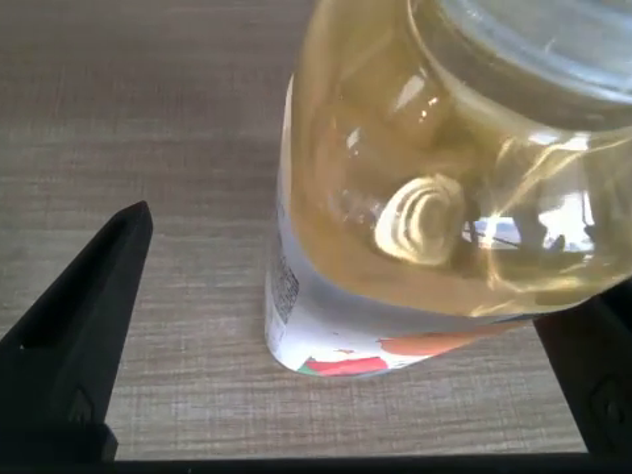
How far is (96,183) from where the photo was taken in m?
0.205

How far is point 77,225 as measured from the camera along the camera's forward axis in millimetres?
195

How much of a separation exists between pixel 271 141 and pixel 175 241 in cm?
7.6

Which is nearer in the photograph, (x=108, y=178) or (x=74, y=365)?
(x=74, y=365)

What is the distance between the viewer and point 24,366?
0.068 m

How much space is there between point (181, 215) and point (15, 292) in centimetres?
8.0

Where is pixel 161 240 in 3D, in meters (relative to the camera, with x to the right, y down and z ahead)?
(-0.075, 0.002, 0.202)

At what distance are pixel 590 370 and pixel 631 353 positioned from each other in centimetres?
1.1

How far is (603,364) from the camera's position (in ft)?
0.280

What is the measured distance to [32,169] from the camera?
20.1 centimetres

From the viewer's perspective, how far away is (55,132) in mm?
211

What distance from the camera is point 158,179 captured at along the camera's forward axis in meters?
0.212

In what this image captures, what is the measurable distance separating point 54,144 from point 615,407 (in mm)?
239

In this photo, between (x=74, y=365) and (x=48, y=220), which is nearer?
(x=74, y=365)

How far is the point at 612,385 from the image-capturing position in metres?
0.083

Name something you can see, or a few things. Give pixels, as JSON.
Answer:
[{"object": "jar", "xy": [458, 198]}]

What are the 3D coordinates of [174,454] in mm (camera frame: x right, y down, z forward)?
(-57, 88, 169)

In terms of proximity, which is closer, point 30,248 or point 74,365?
point 74,365
